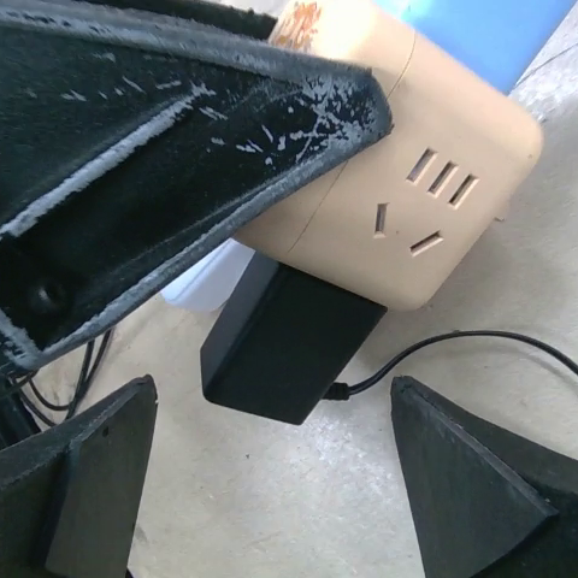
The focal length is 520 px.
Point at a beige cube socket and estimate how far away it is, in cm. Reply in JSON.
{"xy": [378, 228], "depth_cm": 11.5}
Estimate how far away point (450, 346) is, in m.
0.183
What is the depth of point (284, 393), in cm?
14.5
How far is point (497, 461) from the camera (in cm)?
8.5
